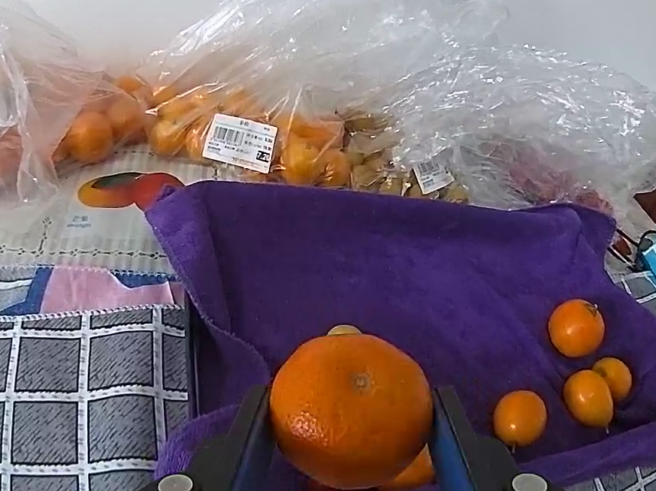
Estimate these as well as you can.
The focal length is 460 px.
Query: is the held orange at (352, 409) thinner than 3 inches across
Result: Yes.
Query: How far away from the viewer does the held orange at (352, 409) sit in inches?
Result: 4 inches.
